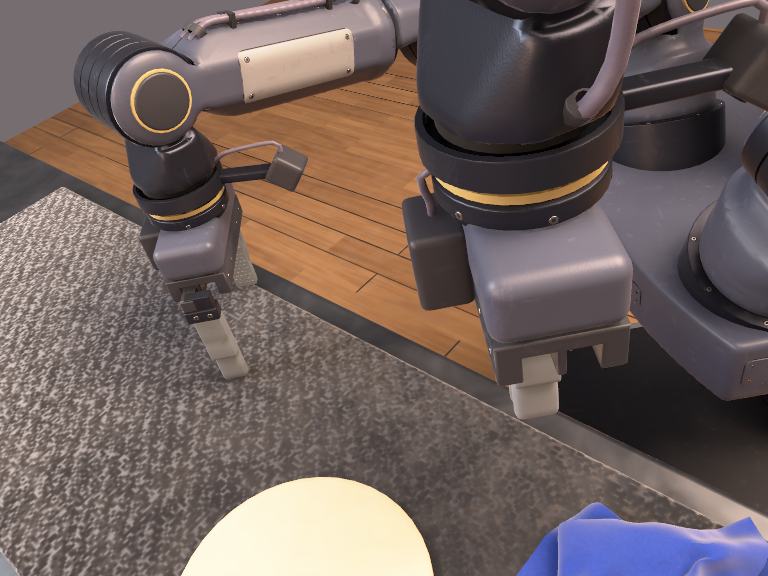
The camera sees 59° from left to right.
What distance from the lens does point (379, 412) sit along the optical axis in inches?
20.74

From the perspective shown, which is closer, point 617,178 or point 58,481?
point 58,481

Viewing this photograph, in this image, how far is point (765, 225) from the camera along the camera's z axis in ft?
1.905

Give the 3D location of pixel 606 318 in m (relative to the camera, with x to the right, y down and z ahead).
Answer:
(0.072, 0.010, 0.223)

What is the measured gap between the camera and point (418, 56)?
0.752ft

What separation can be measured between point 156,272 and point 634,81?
0.585 m

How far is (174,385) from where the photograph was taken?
1.931 ft

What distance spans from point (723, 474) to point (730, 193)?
57.0cm

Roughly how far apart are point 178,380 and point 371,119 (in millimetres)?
2106

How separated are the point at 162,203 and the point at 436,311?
1.280 m

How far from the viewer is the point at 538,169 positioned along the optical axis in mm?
208

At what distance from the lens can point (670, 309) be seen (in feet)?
2.258

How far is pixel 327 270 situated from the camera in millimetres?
1943

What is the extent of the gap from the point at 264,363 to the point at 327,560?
19.7 cm

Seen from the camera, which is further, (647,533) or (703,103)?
(703,103)

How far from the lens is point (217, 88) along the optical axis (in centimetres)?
48.0

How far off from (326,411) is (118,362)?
0.217m

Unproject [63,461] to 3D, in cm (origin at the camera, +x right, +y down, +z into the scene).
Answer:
(-25.7, 13.9, 54.7)

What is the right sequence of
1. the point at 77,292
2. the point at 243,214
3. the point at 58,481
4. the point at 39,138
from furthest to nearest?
the point at 39,138, the point at 243,214, the point at 77,292, the point at 58,481

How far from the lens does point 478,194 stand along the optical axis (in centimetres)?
22.4

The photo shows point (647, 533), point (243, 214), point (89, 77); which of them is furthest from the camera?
point (243, 214)

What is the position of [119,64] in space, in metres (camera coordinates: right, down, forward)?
(-0.168, -0.142, 0.434)

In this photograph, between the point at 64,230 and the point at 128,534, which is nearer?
the point at 128,534
